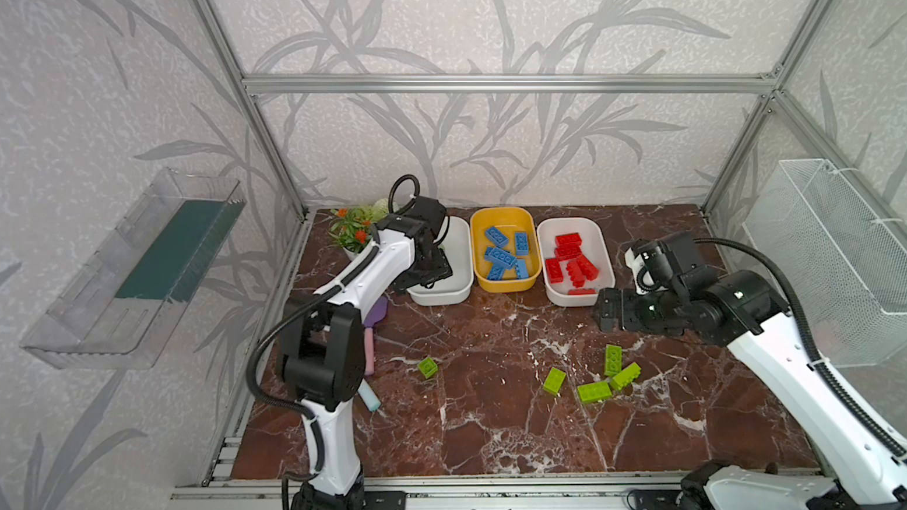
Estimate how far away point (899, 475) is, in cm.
38.5
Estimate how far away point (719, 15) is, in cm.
87.3
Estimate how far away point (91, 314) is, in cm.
61.9
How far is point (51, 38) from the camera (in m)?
0.562
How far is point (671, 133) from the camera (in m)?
1.096
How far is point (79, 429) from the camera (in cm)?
60.4
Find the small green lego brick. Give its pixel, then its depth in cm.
(555, 379), 90.1 cm
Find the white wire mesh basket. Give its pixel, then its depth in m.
(885, 309), 0.598 m
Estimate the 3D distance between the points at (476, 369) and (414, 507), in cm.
27.8
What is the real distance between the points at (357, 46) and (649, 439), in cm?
99.9
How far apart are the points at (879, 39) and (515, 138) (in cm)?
70.8
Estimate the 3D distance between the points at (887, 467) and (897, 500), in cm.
2.6
